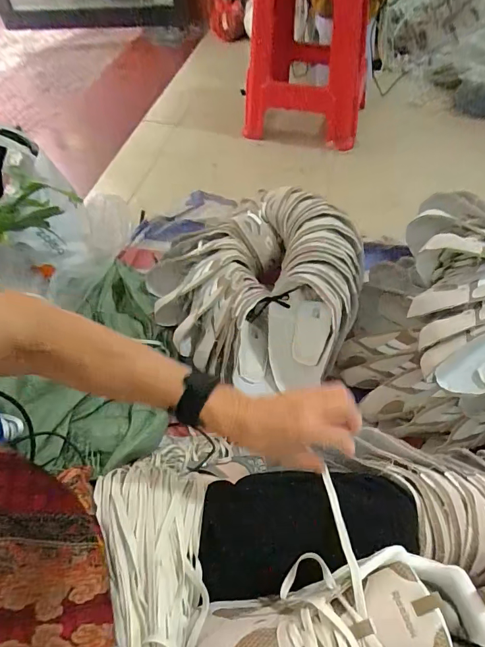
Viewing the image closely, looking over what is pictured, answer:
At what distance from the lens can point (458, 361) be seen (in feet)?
2.188

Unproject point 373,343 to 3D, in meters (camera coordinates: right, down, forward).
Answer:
(0.263, 0.045, 0.782)

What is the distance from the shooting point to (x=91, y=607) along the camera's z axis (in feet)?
0.915

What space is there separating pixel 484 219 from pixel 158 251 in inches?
30.06

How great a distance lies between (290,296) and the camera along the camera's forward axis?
2.729ft

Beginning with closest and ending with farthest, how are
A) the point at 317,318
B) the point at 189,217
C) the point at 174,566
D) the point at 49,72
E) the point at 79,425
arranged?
the point at 174,566, the point at 79,425, the point at 317,318, the point at 189,217, the point at 49,72

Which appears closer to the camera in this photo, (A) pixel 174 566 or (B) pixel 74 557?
(B) pixel 74 557

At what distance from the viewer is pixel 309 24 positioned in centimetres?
151.6

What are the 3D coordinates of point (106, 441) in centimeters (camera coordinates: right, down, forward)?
(-24.4, 21.9, 72.6)

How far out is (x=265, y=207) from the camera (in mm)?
1042

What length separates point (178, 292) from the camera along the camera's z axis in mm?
882

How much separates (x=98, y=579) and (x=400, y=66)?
2.017m

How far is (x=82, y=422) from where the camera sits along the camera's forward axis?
0.744 meters

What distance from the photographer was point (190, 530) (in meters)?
0.378

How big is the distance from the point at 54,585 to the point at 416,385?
62.7cm

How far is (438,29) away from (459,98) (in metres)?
0.425

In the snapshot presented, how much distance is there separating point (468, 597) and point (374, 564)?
3.66 inches

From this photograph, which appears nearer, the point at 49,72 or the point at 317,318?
the point at 317,318

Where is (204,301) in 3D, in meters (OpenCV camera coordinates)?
(-0.073, -0.036, 0.836)

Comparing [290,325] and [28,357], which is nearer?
[28,357]

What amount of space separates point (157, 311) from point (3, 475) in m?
0.648

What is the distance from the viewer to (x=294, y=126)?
148.5 cm

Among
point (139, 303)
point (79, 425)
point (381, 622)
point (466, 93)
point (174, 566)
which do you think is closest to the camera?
point (381, 622)
